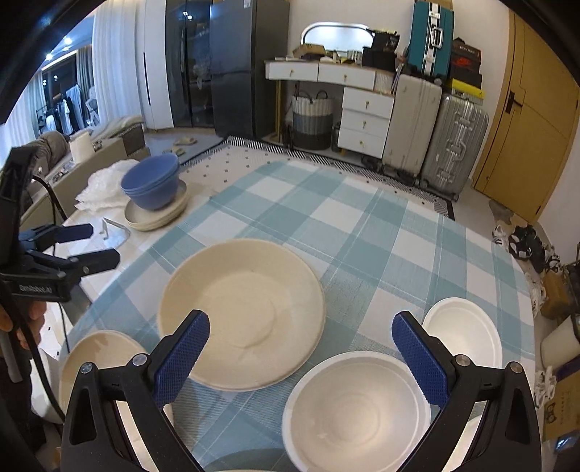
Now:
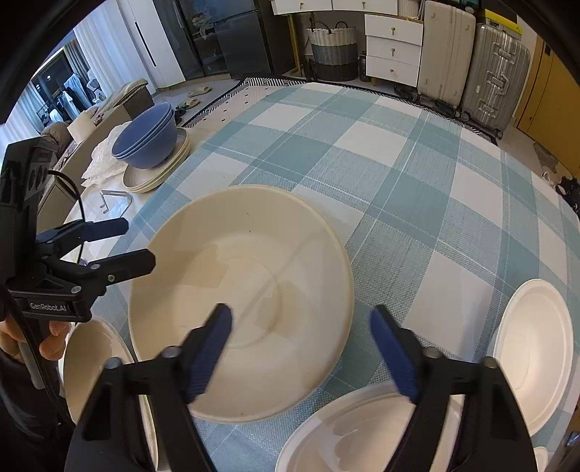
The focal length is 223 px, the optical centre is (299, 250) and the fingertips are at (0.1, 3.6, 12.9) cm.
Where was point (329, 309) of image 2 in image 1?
[309, 318]
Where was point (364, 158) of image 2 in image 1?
[331, 227]
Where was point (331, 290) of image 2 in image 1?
[310, 307]
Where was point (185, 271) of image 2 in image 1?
[201, 297]
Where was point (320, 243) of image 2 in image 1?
[303, 279]
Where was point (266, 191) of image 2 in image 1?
[266, 243]
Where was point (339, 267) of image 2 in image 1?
[315, 293]
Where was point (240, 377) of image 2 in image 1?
[242, 367]
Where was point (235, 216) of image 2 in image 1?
[243, 259]
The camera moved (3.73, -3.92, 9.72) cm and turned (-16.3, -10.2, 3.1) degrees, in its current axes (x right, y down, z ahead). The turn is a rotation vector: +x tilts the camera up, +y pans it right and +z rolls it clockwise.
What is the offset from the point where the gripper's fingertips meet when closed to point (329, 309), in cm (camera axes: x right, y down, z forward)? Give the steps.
Match in image 1: (309, 318)
Lens distortion: small
With the camera's turn undone = (309, 318) rotated by (16.3, 10.2, -3.1) degrees = (350, 252)
Disparity in y = 252 - 309 = -57 px
Pixels from centre = 252 - 250 = 2 px
Depth = (focal length · move down - pixels from centre · move ahead) / disparity = (223 · (-3.92) - 2 · 9.72) / (-57) = (-874.16 - 19.44) / (-57) = -893.6 / (-57) = 15.7 cm
Right of the camera = (x - centre x) · depth / focal length = (329 - 299) · 15.7 / 223 = 2.1 cm
Down from the camera = (y - centre y) · depth / focal length = (309 - 250) · 15.7 / 223 = 4.2 cm
Offset = (right, down, depth) - fingertips = (2.1, 4.2, 15.7) - (0.1, 3.6, 12.9) = (2.0, 0.6, 2.8) cm
Between the fingers? no
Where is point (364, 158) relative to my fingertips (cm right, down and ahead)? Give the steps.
Match in image 1: (331, 227)
Lens distortion: too large to triangulate
Depth ≈ 24.8 cm
Right of the camera ≈ 7.9 cm
Down from the camera ≈ -11.2 cm
Offset = (right, down, depth) - fingertips = (7.9, -11.2, 24.8) - (0.1, 3.6, 12.9) = (7.8, -14.8, 11.9) cm
Between the fingers? no
